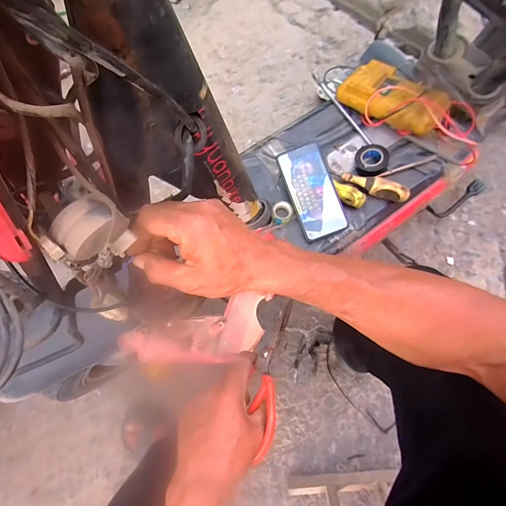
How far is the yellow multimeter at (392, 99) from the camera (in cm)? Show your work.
Edge pixels: (351, 74), (441, 120)
Actual size across the view ~ 18.3 cm
Size in pixels = sqrt((441 - 351)**2 + (120 - 74)**2) = 101 px
Focal length ~ 310 px
Depth = focal length * actual size / size in pixels = 310 * 18.3 / 101 = 56.2 cm
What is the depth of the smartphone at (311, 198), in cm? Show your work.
Edge pixels: (294, 148), (328, 236)
Actual size across the view ~ 16.0 cm
Size in pixels = sqrt((328 - 294)**2 + (236 - 148)**2) = 94 px
Depth = focal length * actual size / size in pixels = 310 * 16.0 / 94 = 52.8 cm
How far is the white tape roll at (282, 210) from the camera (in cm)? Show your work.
Edge pixels: (272, 210), (293, 210)
Actual size across the view ~ 3.7 cm
Size in pixels = 293 - 272 = 21 px
Depth = focal length * actual size / size in pixels = 310 * 3.7 / 21 = 54.6 cm
